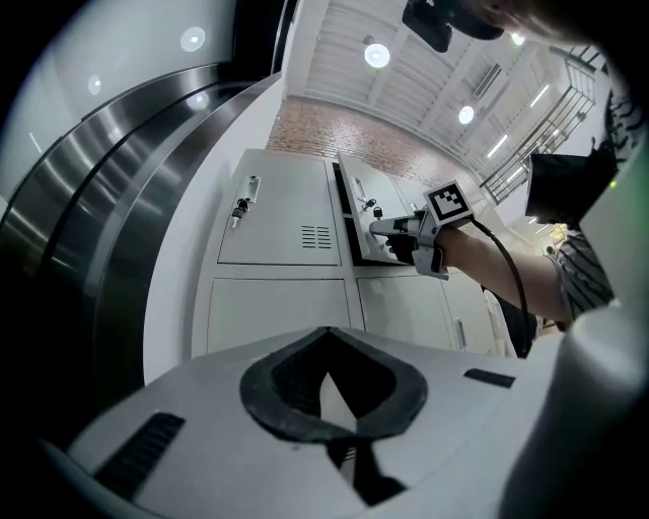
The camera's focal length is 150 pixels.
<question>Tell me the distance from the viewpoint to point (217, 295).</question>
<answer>9.3 inches</answer>
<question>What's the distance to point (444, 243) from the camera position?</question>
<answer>9.1 inches</answer>
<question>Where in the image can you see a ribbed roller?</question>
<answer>I can't answer that: there isn't a ribbed roller in the photo.</answer>
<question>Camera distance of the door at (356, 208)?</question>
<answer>14.1 inches</answer>
